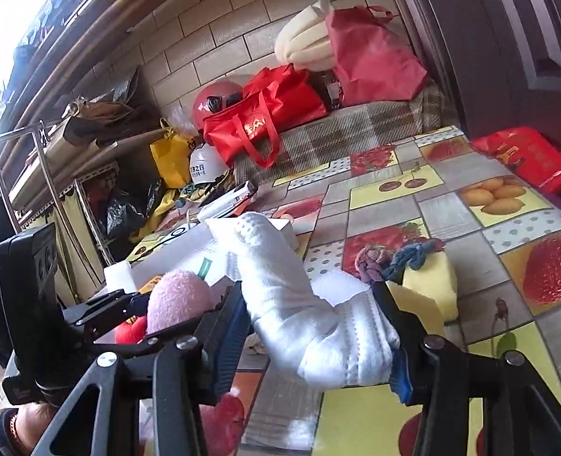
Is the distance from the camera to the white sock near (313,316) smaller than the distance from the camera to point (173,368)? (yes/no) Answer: No
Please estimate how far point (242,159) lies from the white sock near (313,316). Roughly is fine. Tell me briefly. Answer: 88 cm
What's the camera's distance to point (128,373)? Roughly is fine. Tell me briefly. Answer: Looks like 7 cm.
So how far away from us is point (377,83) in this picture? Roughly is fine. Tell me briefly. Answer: Approximately 68 cm.
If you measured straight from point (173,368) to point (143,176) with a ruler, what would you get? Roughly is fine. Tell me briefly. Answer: About 146 cm, straight-line.
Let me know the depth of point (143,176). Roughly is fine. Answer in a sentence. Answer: It's 133 cm away.
